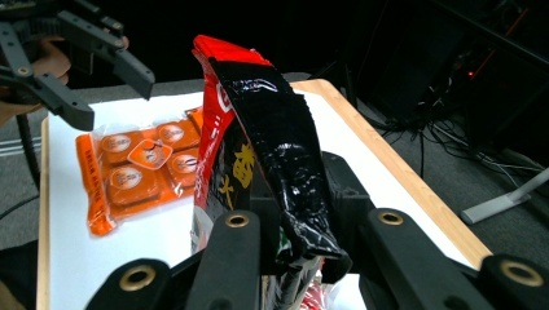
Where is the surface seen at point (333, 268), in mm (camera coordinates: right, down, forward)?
(16, 31, 78)

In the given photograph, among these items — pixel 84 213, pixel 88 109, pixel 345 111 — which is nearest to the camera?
pixel 88 109

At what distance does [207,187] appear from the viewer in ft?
0.608

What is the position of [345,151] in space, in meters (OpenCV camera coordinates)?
(0.132, -0.006, 0.523)

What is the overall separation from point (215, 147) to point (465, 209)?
162.2 centimetres

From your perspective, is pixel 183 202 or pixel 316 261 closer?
pixel 316 261

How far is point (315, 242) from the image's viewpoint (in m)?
0.074

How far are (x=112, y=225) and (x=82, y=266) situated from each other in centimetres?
5.2

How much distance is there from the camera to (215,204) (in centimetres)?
17.7

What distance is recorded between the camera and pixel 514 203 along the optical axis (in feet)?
4.788

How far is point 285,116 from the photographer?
4.21 inches

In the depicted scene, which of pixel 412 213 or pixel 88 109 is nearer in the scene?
pixel 88 109

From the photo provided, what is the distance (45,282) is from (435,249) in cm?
38.0

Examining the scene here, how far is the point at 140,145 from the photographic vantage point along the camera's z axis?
412 millimetres

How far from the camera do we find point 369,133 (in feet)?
1.938

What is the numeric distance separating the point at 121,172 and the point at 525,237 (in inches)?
70.45

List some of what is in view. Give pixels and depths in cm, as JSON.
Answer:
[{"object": "orange pack", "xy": [139, 168], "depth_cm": 38.7}, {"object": "bag", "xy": [259, 149], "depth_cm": 9.0}]

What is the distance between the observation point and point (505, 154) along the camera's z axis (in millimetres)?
1778
